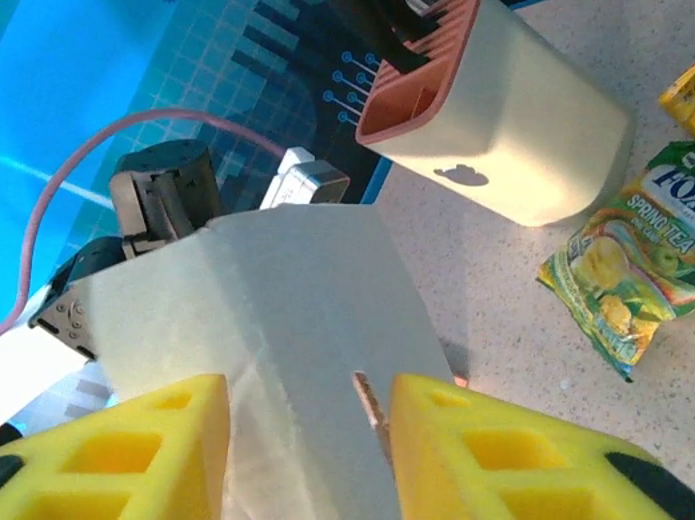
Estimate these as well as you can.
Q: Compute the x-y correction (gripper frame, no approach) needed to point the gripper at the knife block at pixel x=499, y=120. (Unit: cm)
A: 14.9 centimeters to the right / 4.6 centimeters down
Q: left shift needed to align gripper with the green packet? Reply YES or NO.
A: NO
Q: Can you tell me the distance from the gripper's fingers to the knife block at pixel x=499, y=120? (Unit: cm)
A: approximately 35.4 centimeters
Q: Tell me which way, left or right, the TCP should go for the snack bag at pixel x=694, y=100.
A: right
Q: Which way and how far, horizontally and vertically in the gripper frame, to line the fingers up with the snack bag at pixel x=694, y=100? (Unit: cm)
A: 29.8 centimeters to the right / 3.1 centimeters down
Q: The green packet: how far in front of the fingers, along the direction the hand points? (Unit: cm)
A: approximately 24.0 centimeters
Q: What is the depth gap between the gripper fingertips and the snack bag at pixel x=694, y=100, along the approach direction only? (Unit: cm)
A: approximately 32.3 centimeters
